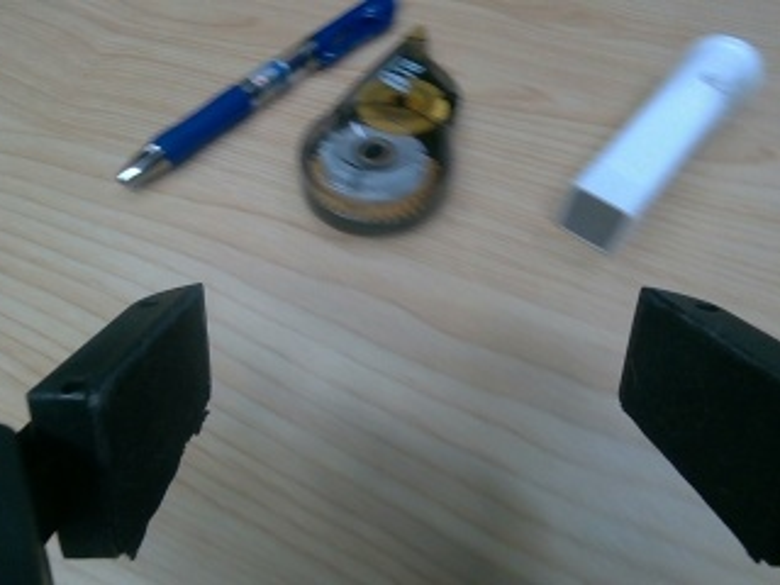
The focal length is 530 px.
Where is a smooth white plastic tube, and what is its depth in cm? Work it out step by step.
Position in the image: (720, 71)
Opposite edges: (634, 115), (685, 160)
Apparent size = √((685 - 634)² + (160 - 115)²) = 68 px
True size ≈ 2.1 cm
Depth = focal length · true size / apparent size = 530 · 2.1 / 68 = 16.4 cm
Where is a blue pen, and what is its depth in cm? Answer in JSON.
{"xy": [264, 91], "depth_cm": 19.5}
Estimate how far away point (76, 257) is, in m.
0.164
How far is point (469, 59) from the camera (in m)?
0.217
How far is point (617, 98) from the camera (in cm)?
20.2
